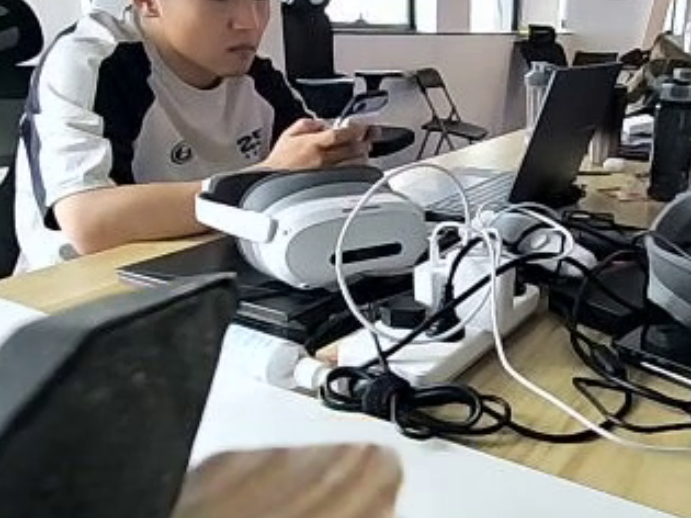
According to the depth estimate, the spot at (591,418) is 18.3 in from the camera.
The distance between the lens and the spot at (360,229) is 24.6 in.
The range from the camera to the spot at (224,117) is 45.9 in.
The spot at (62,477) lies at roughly 2.8 in from the camera.
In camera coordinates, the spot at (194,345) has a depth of 3.6 in.
